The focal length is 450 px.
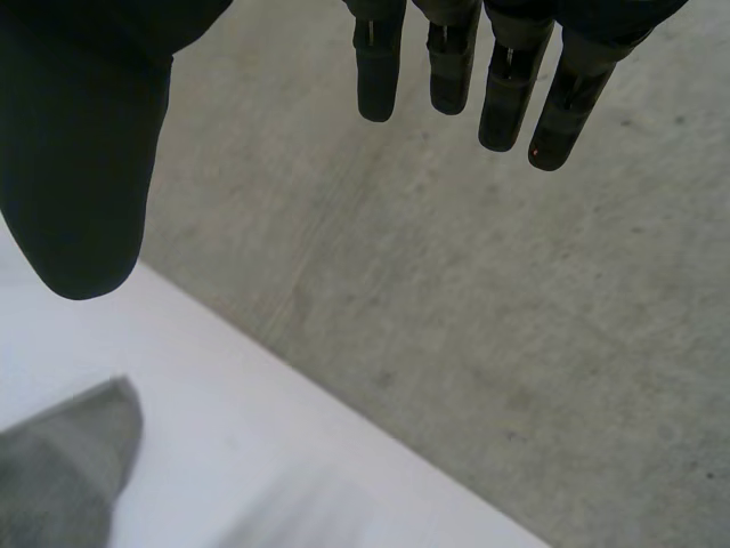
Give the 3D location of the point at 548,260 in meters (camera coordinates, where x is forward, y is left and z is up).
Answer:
(0.638, -0.266, 0.013)

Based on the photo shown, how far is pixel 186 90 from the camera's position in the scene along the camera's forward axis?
2.579 ft

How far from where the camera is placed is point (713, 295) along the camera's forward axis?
0.585 m

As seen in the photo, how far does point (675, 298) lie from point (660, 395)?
133 millimetres

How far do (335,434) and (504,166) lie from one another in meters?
0.451

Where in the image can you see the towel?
(57, 478)

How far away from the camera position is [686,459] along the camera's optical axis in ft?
1.961

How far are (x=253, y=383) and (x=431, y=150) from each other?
0.428 m

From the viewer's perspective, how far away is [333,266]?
2.371 feet

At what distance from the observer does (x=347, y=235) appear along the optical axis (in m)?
0.716

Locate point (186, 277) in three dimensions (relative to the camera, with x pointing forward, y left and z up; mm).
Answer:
(795, 309, -14)

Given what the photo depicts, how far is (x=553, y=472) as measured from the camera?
0.643 meters

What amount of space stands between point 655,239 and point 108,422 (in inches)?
27.21

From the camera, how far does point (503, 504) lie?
66.1cm

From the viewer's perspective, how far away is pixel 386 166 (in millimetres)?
697
